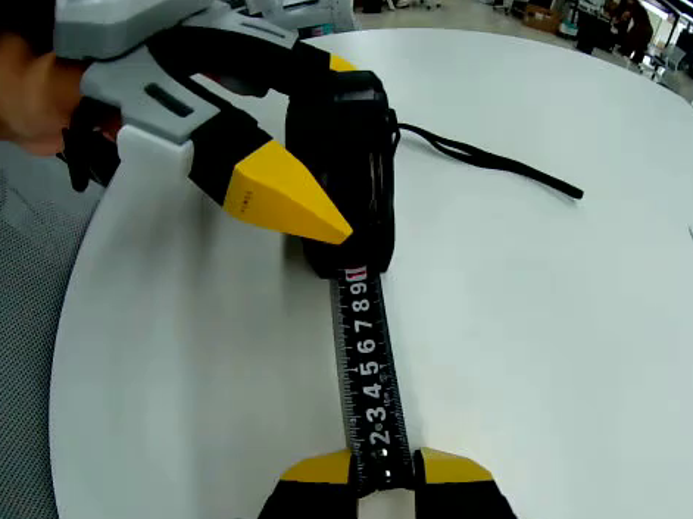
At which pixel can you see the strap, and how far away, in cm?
(498, 159), 18.7 cm

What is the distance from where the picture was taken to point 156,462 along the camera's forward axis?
11.7 centimetres

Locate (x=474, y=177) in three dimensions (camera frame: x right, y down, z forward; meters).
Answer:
(0.082, -0.056, 0.188)

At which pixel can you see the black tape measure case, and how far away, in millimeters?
(345, 147), 112 millimeters

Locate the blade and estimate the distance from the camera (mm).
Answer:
(365, 337), 123 mm

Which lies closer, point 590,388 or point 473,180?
point 590,388

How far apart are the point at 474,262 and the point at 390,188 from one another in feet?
0.22

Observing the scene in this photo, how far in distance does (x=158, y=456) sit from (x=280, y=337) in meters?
0.10

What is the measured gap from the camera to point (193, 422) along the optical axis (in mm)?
127

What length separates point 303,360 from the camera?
13.8cm

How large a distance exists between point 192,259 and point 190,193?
0.07m

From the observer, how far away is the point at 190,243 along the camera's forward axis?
0.621 ft

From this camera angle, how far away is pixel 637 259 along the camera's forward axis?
140 mm

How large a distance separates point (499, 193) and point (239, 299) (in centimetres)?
16.8

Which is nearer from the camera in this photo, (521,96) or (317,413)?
(317,413)

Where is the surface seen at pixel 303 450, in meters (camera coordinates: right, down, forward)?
(-0.021, 0.081, 0.115)

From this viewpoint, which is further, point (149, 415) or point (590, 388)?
point (149, 415)

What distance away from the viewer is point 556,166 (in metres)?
0.19

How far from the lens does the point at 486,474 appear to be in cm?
6.8

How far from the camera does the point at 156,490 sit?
4.24 inches
